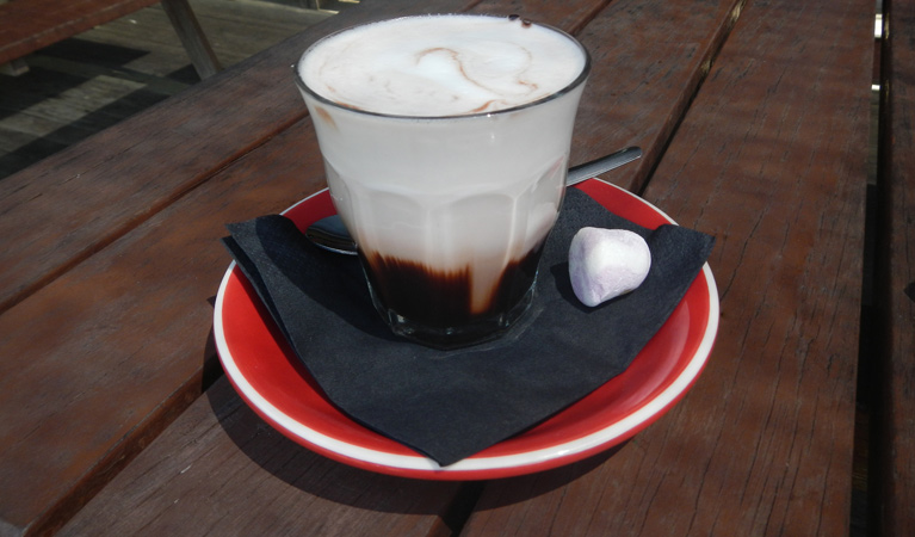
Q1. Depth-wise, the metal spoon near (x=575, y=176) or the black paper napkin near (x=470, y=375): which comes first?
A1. Closer: the black paper napkin

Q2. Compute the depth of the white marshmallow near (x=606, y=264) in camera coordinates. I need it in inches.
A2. Roughly 11.0 inches from the viewpoint.

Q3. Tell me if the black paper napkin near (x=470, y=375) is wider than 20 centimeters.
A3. No.

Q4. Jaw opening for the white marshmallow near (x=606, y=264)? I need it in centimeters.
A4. My estimate is 2.5 centimeters.

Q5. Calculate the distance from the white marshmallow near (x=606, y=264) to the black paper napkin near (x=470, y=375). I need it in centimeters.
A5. They're about 5.6 centimeters apart.

